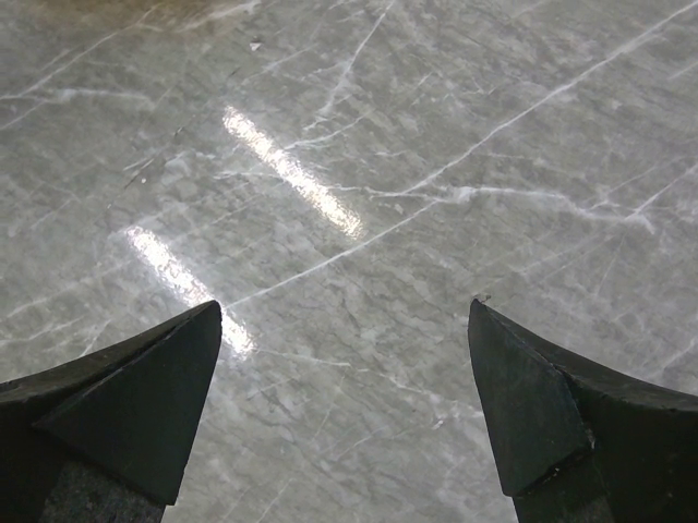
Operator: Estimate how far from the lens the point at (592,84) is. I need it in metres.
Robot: That's 0.35 m.
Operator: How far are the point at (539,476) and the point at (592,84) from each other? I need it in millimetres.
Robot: That's roughly 363 mm.
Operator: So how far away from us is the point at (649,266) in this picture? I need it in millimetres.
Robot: It's roughly 333 mm from the lens.
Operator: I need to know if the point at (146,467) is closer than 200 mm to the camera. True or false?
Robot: True.
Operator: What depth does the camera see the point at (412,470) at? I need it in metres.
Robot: Roughly 0.33 m.
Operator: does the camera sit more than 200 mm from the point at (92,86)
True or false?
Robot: True.
